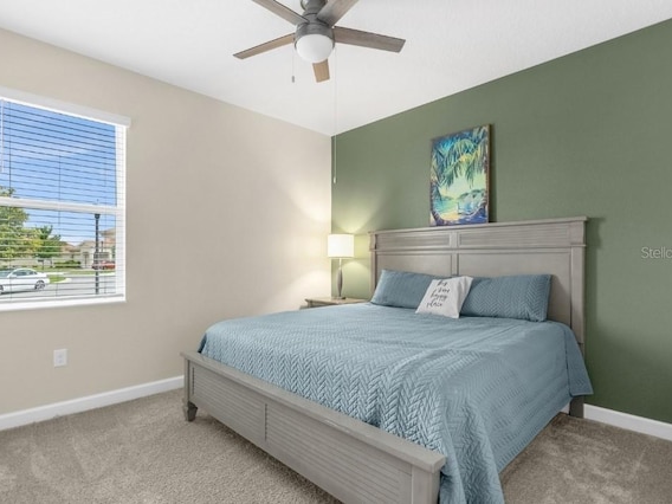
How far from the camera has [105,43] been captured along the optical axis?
2.65m

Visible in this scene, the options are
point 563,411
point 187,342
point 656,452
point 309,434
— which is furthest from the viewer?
point 187,342

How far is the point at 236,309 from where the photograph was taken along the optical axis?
3731 mm

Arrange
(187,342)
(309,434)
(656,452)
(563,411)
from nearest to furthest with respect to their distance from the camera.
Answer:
(309,434) → (656,452) → (563,411) → (187,342)

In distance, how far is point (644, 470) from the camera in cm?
205

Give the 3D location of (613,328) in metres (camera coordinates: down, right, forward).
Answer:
(0.50, 1.83, 2.64)

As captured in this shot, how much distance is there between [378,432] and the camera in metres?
1.48

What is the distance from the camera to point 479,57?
9.40 feet

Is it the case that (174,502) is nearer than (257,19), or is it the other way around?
(174,502)

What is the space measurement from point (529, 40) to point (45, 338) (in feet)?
12.6

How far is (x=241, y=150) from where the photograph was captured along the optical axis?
3.77 metres

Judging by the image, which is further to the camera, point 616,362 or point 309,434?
point 616,362

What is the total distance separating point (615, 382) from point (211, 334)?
267 cm

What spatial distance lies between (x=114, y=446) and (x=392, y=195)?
121 inches

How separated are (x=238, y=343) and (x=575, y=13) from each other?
2790mm

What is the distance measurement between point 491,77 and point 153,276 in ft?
10.4

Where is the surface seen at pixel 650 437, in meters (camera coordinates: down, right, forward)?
(1.12, 1.90, 2.42)

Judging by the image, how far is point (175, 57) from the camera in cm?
284

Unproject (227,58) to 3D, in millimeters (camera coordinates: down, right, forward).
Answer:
(-1412, -792, 2863)

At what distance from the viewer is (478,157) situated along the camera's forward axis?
3.30 meters

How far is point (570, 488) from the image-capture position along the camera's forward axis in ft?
6.16

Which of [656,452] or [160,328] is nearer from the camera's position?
[656,452]

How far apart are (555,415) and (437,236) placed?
65.3 inches
